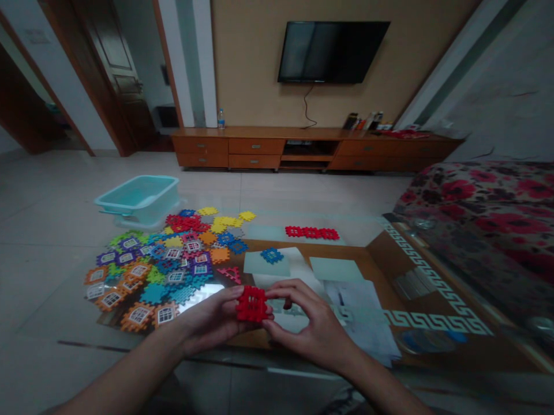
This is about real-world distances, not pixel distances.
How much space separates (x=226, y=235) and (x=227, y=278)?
164mm

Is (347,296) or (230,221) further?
(347,296)

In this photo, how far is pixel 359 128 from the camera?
2073mm

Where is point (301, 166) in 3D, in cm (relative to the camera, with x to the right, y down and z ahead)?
(23.1, -56.7, 196.4)

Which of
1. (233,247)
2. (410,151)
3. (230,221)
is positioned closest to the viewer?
(233,247)

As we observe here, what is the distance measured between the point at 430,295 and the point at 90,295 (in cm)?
104.2

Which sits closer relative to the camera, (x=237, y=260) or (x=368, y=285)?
(x=237, y=260)

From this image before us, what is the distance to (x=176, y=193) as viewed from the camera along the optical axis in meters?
0.604

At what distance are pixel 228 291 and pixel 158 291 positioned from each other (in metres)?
0.252

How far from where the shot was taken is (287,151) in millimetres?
1812

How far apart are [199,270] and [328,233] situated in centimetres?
42.9

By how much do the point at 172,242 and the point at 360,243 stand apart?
3.546 feet

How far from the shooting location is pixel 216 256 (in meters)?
0.470

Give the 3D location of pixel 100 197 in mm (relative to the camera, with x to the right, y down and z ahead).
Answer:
(-530, -40, 435)

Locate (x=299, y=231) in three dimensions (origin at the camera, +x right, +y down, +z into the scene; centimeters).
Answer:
(6.8, 10.4, 62.8)

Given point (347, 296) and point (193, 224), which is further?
point (347, 296)

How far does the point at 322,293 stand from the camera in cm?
64.4

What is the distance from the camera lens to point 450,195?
42.22 inches

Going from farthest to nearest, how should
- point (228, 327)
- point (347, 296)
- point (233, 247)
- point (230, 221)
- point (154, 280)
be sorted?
point (347, 296)
point (230, 221)
point (233, 247)
point (154, 280)
point (228, 327)

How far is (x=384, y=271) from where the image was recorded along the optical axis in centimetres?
91.5

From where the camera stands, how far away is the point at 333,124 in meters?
2.006

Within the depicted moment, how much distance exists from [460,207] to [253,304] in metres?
1.170

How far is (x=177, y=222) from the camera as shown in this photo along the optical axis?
55.8 cm
